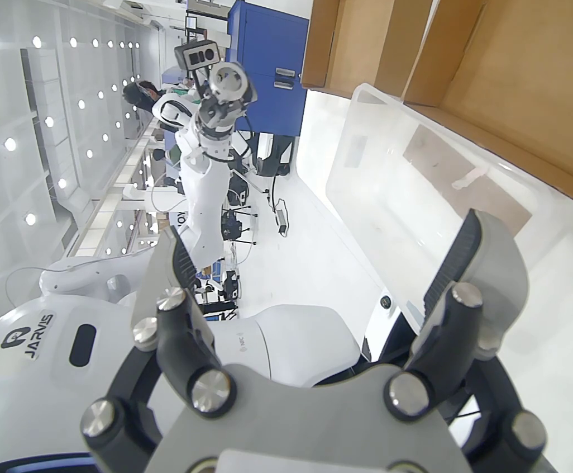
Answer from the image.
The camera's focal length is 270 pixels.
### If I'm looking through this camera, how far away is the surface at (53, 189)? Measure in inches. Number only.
186.4

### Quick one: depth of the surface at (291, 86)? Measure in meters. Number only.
1.374

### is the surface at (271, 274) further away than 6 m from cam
No.

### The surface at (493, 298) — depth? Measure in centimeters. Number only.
7.3

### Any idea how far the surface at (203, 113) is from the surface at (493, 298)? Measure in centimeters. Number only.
43.9

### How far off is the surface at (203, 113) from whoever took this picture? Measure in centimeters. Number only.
40.9

